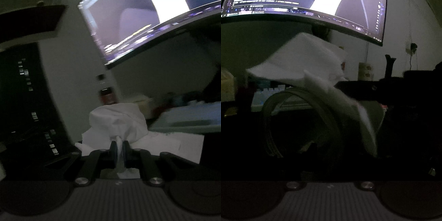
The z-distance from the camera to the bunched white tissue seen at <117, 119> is 15 cm.
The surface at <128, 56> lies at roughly 38 cm from the camera.
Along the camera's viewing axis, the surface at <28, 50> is 111 cm out.
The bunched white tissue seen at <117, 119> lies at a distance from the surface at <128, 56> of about 30 cm.
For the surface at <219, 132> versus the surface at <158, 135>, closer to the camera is the surface at <158, 135>.
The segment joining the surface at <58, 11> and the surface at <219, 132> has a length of 154 cm.
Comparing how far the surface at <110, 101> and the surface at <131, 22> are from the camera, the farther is the surface at <110, 101>.
